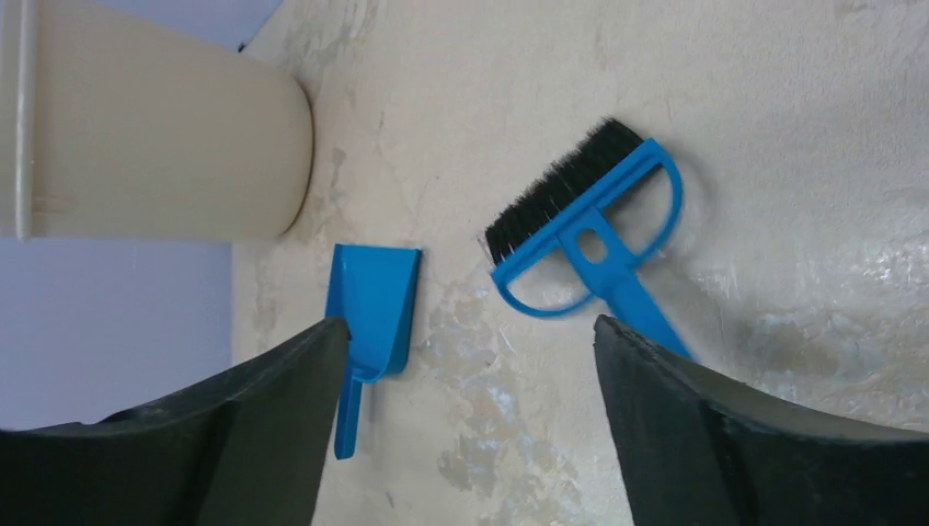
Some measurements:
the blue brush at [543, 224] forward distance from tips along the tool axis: 10 cm
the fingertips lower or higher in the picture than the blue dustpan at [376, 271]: lower
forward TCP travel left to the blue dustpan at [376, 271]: 20 cm
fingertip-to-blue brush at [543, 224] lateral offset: right: 4 cm
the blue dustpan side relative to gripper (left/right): left
